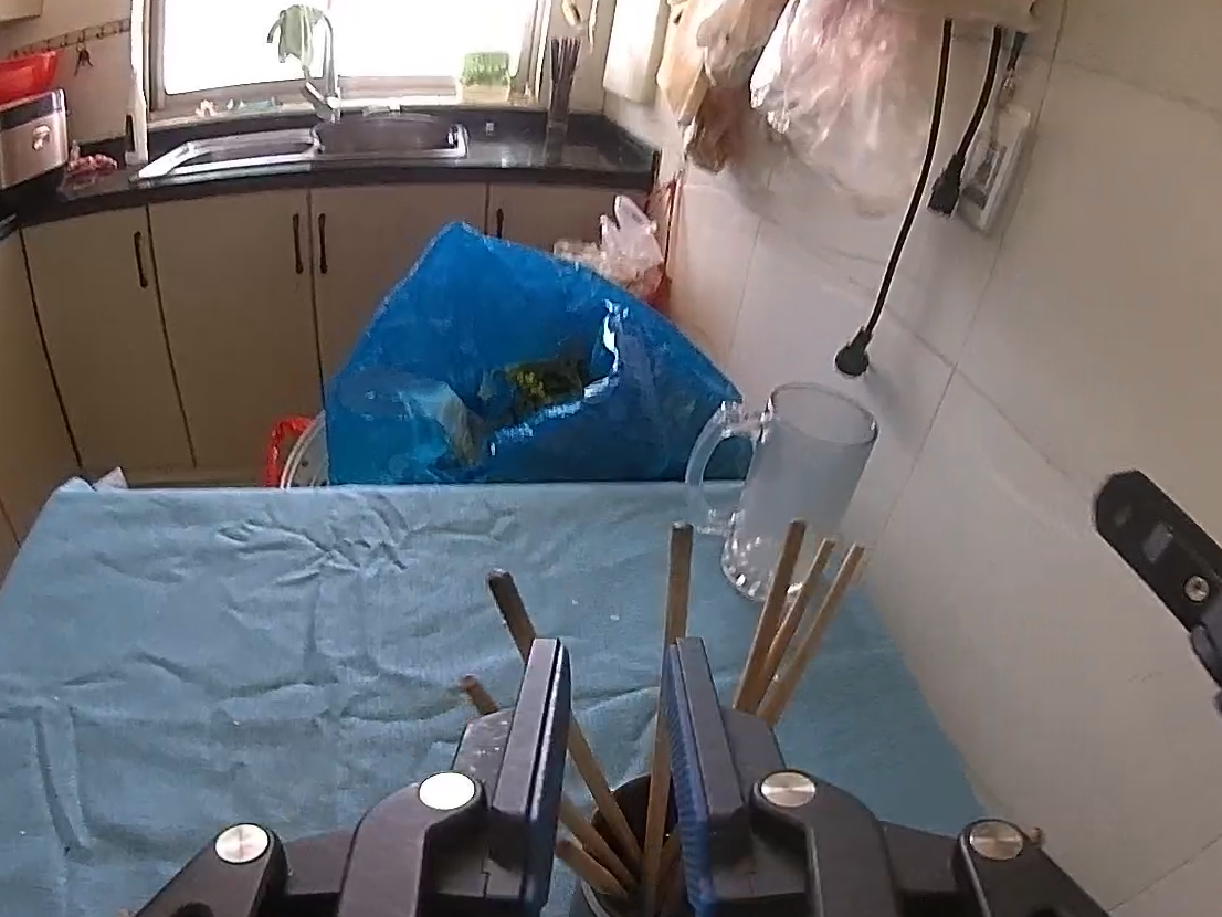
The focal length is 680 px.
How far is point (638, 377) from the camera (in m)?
0.661
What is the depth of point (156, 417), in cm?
136.7
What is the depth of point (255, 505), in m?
0.499
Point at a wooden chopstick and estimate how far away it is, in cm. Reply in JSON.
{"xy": [788, 680], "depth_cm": 25.6}
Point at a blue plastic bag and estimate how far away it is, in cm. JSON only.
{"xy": [425, 400], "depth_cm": 74.2}
